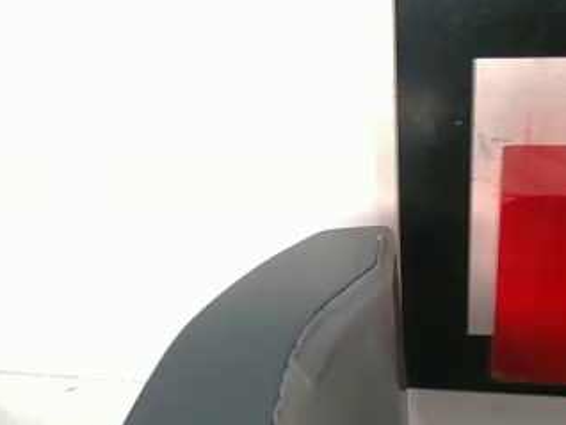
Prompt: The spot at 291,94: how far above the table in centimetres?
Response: Measured up from the table, the spot at 291,94 is at 0.0 cm.

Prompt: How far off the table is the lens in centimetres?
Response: The camera is 16.5 cm above the table.

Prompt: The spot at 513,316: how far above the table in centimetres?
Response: Measured up from the table, the spot at 513,316 is at 3.6 cm.

